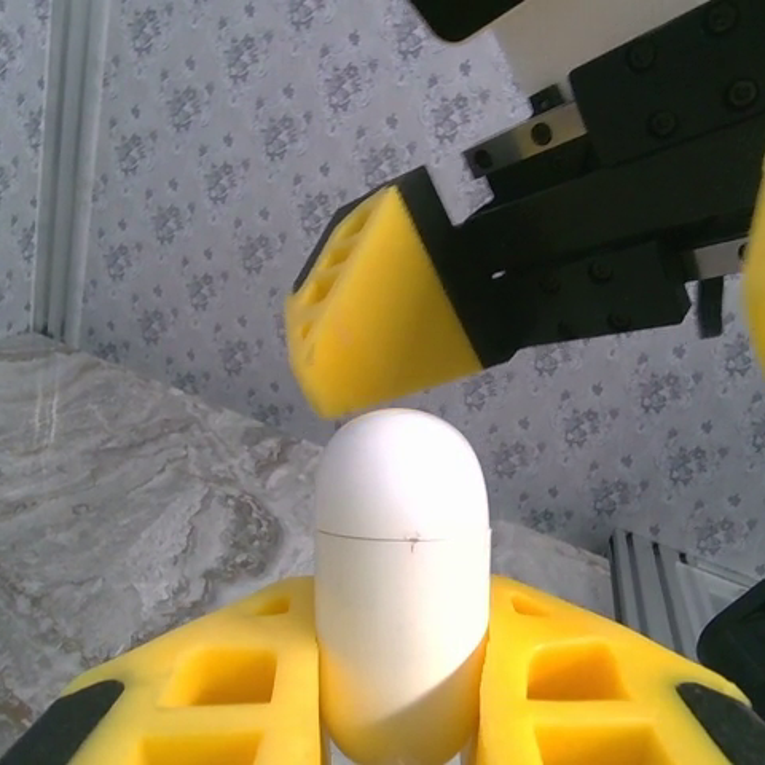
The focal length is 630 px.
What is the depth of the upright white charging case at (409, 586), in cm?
7.6
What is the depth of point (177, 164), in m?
0.708
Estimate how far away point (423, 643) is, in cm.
6.8
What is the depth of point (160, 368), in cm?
79.7
